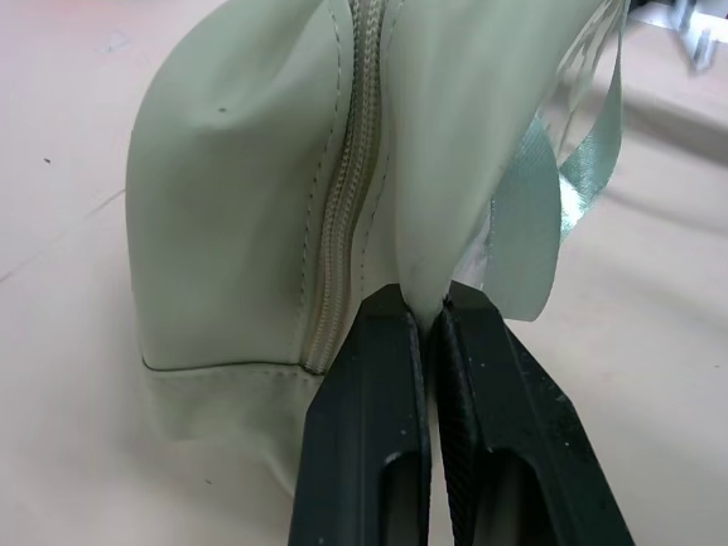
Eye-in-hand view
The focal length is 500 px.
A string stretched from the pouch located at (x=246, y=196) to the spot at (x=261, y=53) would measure 28 mm.
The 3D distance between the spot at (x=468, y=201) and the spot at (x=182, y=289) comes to 66 mm.
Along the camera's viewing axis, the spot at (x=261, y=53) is 97 mm out.
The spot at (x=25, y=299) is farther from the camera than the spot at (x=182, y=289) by 110 mm.
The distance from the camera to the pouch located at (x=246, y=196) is 101 mm.
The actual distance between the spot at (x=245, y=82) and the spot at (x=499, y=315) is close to 65 mm.
